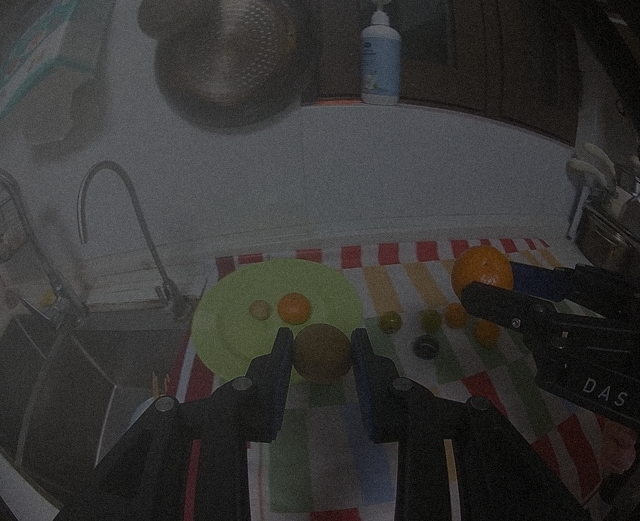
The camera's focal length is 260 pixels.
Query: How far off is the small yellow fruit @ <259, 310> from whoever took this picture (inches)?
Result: 12.4 inches
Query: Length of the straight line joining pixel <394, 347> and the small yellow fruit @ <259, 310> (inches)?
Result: 6.7 inches
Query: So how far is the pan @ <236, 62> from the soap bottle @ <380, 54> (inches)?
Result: 7.7 inches
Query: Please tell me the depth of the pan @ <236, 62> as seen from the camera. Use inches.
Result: 9.0 inches
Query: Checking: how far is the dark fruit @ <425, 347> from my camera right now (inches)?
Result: 10.1 inches
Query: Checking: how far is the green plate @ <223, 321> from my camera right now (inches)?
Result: 12.5 inches
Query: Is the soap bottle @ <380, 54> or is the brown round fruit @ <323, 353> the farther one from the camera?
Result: the soap bottle
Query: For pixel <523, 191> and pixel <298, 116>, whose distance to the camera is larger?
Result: pixel <523, 191>
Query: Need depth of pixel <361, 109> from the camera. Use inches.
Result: 12.5 inches
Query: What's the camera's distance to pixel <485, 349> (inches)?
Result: 10.3 inches
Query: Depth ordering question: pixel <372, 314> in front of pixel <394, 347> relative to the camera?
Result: no
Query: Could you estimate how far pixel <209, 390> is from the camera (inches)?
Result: 9.5 inches
